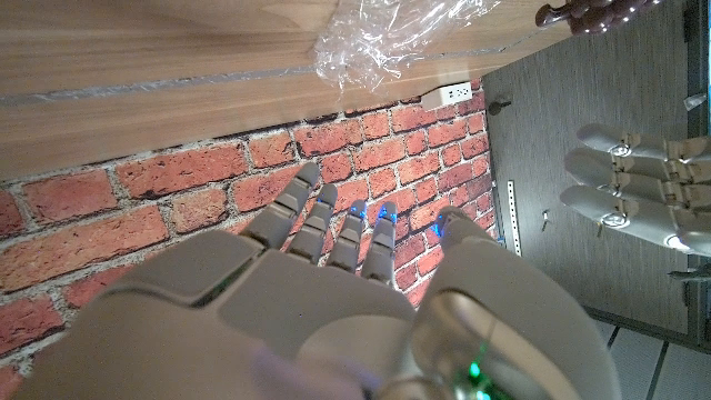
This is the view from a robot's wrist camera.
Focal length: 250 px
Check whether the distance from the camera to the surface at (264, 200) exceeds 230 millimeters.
yep
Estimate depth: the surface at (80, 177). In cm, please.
36.6 centimeters
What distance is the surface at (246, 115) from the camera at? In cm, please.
37.1 centimeters
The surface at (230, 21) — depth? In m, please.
0.158 meters
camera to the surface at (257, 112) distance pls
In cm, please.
37.6 centimeters
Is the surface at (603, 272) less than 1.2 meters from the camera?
nope
